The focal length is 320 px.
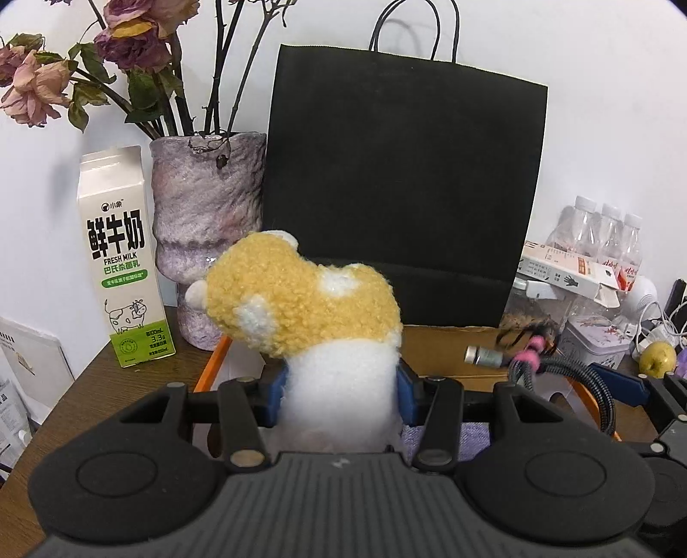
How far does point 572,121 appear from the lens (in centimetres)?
31.9

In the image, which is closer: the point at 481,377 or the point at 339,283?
the point at 339,283

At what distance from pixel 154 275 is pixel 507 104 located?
378mm

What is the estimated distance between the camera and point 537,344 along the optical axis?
0.18m

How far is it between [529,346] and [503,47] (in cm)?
37.1

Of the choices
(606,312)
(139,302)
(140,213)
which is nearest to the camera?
(140,213)

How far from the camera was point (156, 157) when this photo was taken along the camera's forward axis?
0.831 ft

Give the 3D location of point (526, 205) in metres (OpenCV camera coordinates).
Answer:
(0.172, -0.075, 0.257)

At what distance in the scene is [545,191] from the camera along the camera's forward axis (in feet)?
1.21

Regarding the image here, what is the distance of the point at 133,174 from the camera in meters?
0.25

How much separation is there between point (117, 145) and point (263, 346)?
433mm

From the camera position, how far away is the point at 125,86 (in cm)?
24.6

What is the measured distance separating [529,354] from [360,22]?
15.32 inches

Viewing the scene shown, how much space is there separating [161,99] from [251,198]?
0.14 metres

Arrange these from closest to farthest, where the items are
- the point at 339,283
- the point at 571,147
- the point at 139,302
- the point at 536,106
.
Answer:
the point at 339,283, the point at 536,106, the point at 139,302, the point at 571,147

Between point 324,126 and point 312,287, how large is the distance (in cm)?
17.7

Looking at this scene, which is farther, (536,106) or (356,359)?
(536,106)

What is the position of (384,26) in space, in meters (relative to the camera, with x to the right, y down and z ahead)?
(0.052, -0.312, 0.290)

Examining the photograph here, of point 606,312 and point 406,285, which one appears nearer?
point 406,285

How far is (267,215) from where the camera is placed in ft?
0.93

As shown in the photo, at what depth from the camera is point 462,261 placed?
0.959 ft

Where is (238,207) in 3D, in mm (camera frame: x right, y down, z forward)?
(-98, -74, 287)

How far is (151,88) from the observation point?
223mm
